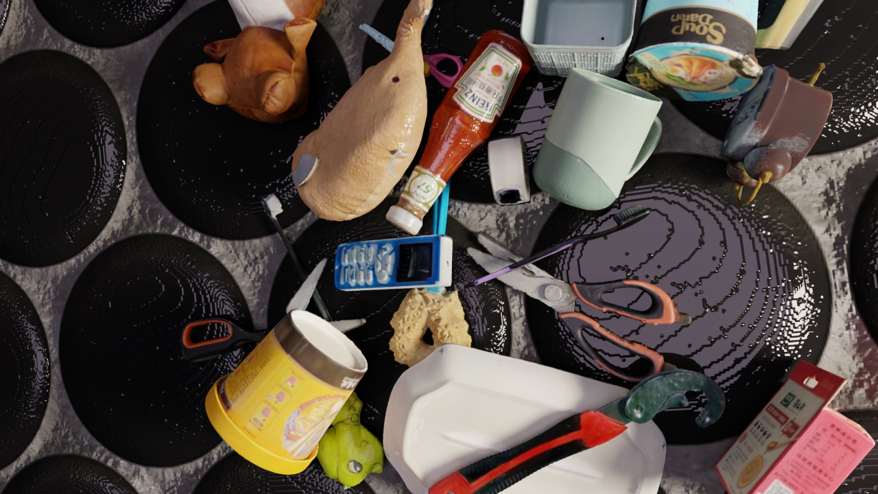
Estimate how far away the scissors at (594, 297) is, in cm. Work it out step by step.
Edge pixels: (471, 247), (683, 324)
Physical span parallel to the image plane ≈ 21.6 cm
Span in pixels = sqrt((683 - 471)^2 + (324 - 247)^2) = 226 px
Focal length ≈ 630 px
Distance = focal length * physical span / span in pixels = 630 * 21.6 / 226 = 60.2 cm
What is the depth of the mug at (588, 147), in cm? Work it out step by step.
Edge pixels: (622, 81), (575, 207)
Physical span parallel to the image plane ≈ 12.1 cm
Span in pixels = sqrt((622 - 575)^2 + (207 - 81)^2) = 134 px
Distance = focal length * physical span / span in pixels = 630 * 12.1 / 134 = 56.9 cm
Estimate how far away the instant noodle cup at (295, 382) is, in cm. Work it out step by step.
Edge pixels: (337, 329), (238, 454)
Physical span parallel to the image plane ≈ 15.2 cm
Span in pixels = sqrt((337 - 238)^2 + (454 - 329)^2) = 159 px
Distance = focal length * physical span / span in pixels = 630 * 15.2 / 159 = 60.2 cm
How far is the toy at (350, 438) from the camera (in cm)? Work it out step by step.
Edge pixels: (347, 400), (381, 473)
Physical span parallel to the image plane ≈ 8.4 cm
Span in pixels = sqrt((381 - 347)^2 + (473 - 400)^2) = 81 px
Distance = focal length * physical span / span in pixels = 630 * 8.4 / 81 = 65.3 cm
